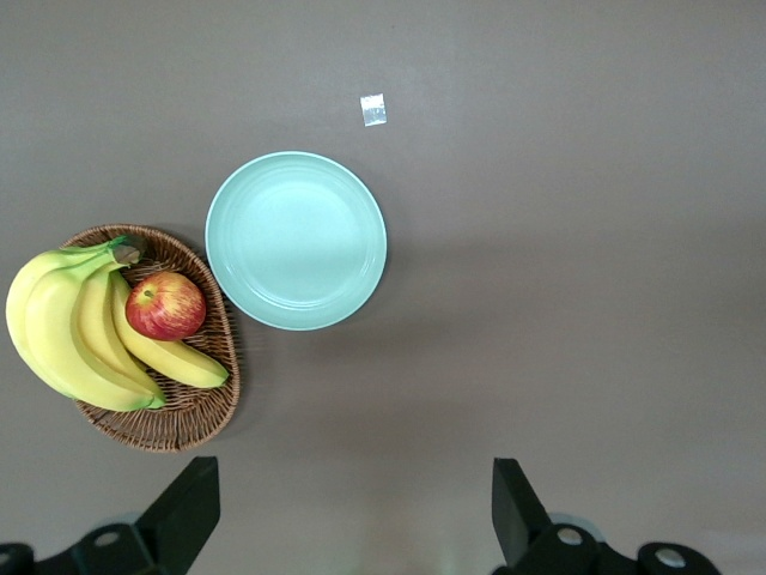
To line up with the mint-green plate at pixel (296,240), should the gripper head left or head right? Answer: left
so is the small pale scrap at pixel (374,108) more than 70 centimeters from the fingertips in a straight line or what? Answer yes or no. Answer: No.
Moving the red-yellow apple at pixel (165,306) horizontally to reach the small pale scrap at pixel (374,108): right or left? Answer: right
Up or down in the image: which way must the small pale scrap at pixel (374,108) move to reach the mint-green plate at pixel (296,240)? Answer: down
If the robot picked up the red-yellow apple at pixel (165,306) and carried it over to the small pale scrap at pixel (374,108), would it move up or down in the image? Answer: up
